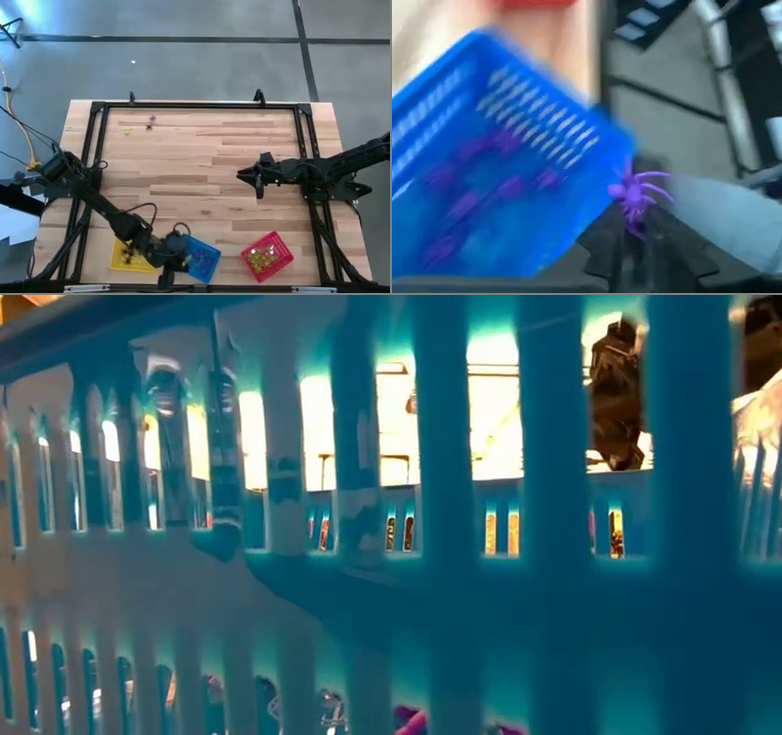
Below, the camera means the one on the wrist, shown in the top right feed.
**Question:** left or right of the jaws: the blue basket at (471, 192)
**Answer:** left

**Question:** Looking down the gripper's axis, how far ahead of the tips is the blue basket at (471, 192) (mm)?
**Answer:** 69

